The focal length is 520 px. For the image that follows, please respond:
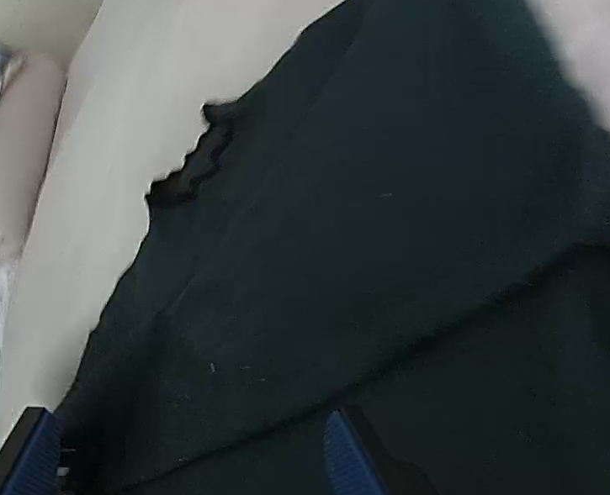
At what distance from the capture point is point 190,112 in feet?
1.414

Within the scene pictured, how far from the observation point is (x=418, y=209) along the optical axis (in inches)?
7.07

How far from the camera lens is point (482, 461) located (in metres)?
0.140

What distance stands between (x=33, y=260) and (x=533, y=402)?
1.020 meters

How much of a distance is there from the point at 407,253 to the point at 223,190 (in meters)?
0.166

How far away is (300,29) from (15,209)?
1060mm

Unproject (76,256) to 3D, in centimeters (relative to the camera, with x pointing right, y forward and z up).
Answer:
(-30.1, 64.0, -1.1)

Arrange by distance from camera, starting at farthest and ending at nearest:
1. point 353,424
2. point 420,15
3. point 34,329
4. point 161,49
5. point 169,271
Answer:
point 34,329 > point 161,49 > point 169,271 > point 420,15 > point 353,424

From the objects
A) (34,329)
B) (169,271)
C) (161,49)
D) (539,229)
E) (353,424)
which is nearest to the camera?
(353,424)

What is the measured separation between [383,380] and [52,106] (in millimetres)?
1407

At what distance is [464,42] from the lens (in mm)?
177

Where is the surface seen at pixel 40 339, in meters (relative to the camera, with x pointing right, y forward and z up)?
(-0.400, 0.707, -0.140)

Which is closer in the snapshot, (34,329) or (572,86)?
(572,86)

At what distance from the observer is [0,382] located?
0.961 meters

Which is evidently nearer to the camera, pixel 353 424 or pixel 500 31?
pixel 353 424

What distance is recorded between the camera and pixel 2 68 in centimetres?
121.0

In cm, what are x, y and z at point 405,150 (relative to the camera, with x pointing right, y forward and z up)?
(3.9, 19.1, 3.6)

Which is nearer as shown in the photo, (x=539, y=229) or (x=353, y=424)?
(x=353, y=424)

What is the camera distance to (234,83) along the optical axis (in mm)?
370

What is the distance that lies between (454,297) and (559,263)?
3.7 centimetres

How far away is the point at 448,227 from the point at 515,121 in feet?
0.138

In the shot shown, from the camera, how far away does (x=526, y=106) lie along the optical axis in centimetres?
15.3

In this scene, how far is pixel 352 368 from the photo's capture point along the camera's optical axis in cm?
18.7
